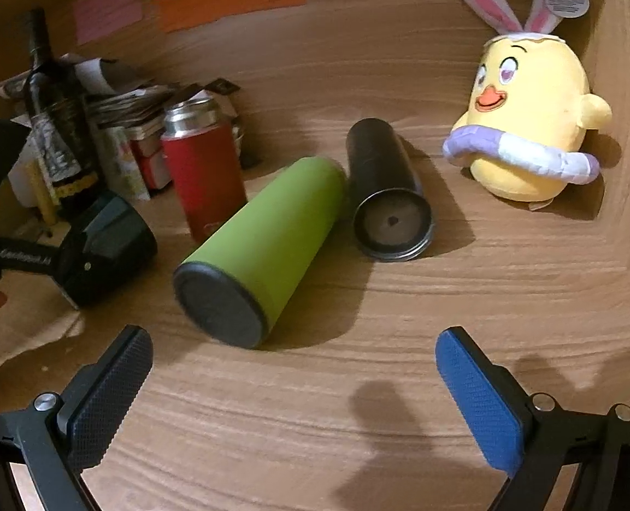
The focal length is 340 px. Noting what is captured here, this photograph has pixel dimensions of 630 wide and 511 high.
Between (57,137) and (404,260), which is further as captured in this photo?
(57,137)

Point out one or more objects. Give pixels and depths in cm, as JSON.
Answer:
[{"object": "wood-grain desk", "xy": [354, 447], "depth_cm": 14.3}, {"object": "yellow chick plush toy", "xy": [526, 120], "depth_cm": 22.7}]

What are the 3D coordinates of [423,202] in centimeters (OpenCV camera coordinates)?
(7.8, -3.7, 23.0)

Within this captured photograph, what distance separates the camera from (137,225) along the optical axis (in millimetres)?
240

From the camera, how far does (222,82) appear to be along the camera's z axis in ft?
1.213

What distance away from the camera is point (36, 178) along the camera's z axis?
1.113 ft

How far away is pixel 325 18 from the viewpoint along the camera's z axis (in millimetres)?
330

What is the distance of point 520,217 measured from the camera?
285mm

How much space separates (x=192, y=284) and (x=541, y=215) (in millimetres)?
321

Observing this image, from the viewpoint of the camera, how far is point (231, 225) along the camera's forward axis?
206 millimetres

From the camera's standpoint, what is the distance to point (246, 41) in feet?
1.187

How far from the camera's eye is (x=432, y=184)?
1.160 feet

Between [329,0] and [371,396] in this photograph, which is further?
[329,0]

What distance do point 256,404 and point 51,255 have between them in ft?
0.518

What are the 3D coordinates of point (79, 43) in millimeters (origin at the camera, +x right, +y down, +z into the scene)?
(-388, -349, 371)

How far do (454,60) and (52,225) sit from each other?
586 millimetres

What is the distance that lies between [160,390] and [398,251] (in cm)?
19.4

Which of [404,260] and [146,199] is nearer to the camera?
[404,260]
